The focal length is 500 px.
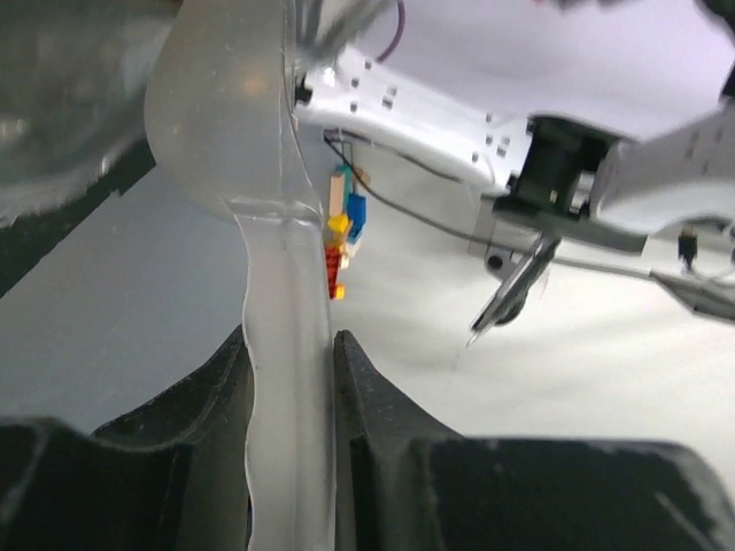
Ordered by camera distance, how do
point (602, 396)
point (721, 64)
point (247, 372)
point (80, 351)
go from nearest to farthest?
1. point (247, 372)
2. point (80, 351)
3. point (721, 64)
4. point (602, 396)

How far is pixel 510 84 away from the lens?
0.64 meters

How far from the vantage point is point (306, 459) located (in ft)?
0.37

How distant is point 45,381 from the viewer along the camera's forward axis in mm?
412

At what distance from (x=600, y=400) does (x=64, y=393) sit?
4.238ft

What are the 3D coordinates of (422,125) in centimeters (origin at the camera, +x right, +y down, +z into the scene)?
(4.3, -12.0, 40.5)

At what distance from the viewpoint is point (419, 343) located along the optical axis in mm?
1487

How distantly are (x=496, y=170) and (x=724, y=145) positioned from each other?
16.3cm

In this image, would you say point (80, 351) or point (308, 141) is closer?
point (80, 351)

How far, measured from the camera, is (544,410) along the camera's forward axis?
1.49 m

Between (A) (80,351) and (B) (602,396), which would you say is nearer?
(A) (80,351)

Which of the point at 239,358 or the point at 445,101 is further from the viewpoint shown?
the point at 445,101

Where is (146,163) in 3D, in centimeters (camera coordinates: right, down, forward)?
(-20.8, -10.6, 44.8)

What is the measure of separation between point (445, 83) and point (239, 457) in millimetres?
656

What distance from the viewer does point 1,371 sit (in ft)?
1.21

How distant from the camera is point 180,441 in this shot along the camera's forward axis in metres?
0.07

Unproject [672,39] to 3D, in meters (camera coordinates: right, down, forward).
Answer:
(0.316, -0.246, 0.546)

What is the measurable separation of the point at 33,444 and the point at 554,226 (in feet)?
1.51

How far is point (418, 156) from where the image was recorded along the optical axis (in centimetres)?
42.7

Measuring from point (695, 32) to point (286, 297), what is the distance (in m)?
0.60

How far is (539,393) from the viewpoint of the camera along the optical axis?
144.1 cm

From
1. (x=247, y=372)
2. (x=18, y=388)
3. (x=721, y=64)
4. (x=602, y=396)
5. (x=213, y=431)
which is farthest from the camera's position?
(x=602, y=396)

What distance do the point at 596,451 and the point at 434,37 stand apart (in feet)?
2.21
